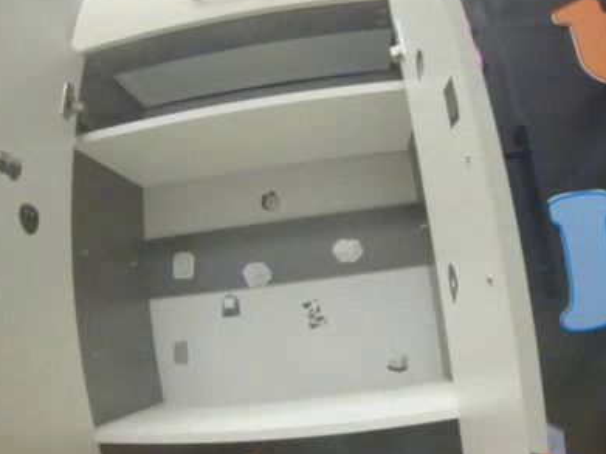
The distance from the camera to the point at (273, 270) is 90.2 centimeters.
